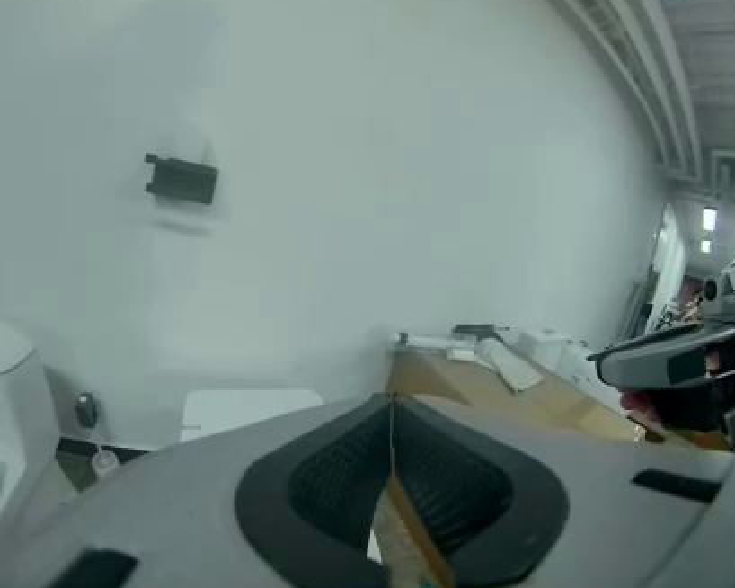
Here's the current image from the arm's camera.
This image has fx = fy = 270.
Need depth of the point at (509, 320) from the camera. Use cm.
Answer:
roughly 136.8 cm
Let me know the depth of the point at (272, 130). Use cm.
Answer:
roughly 65.2 cm
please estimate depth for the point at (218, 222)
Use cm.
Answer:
roughly 68.9 cm
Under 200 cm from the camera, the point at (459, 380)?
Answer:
yes
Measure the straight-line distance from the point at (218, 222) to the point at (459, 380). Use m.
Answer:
roughly 0.877 m
